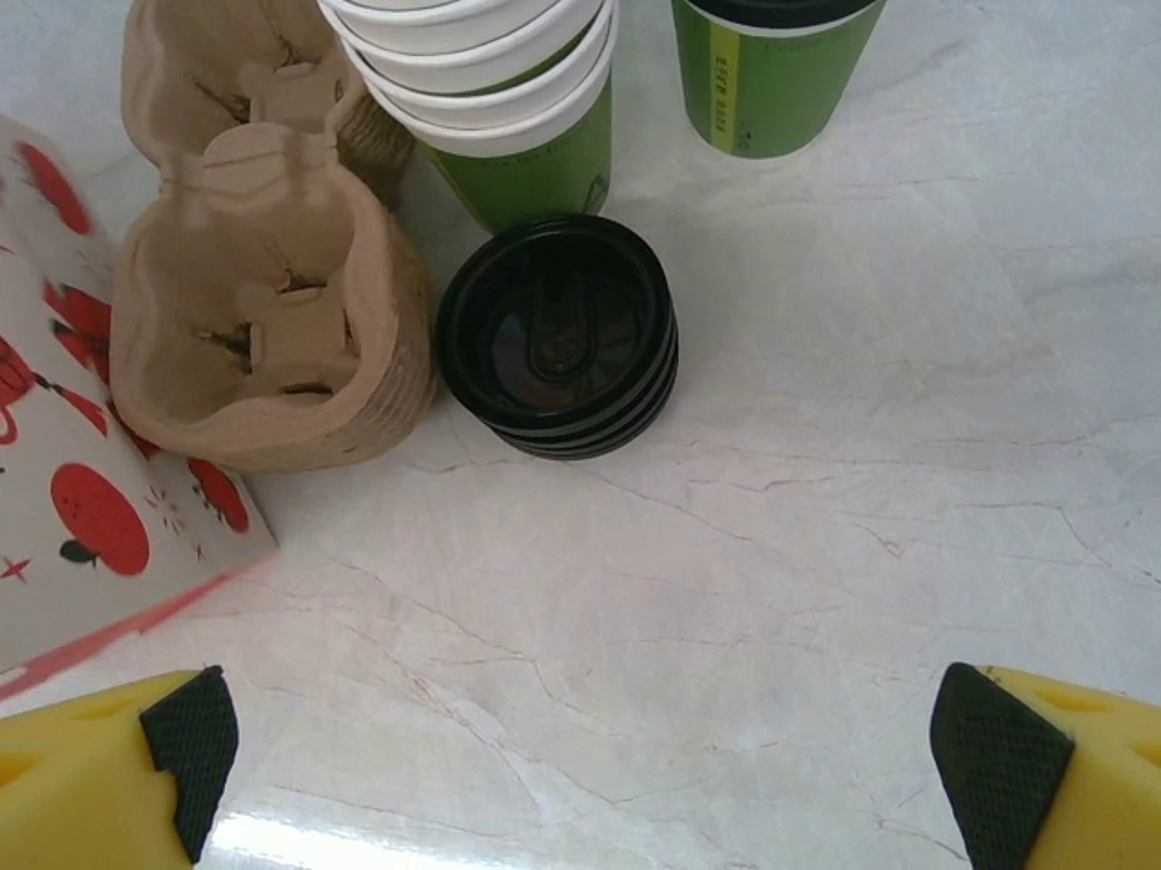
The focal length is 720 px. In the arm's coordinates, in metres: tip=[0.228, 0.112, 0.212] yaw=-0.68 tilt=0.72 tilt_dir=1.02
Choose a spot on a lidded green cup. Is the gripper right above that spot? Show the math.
Lidded green cup: at (784, 82)
Spot straight below the gripper: (641, 649)
Offset right in the picture ~ 0.061 m
Offset up in the picture ~ 0.200 m
Picture right, in the arm's axes = (cos(yaw), sin(yaw)) = (cos(-0.68), sin(-0.68)) = (0.778, -0.629)
Picture up, in the arm's axes = (-sin(yaw), cos(yaw)) = (0.629, 0.778)
Move = offset right * picture right + offset up * picture up = 0.061 * (0.778, -0.629) + 0.200 * (0.629, 0.778) = (0.173, 0.117) m
Goal = tip + move = (0.228, 0.112) + (0.173, 0.117) = (0.401, 0.229) m
Distance to move = sqrt(0.173**2 + 0.117**2) = 0.209 m
Lined up (within 0.02 m)? 0.209 >= 0.02, so no
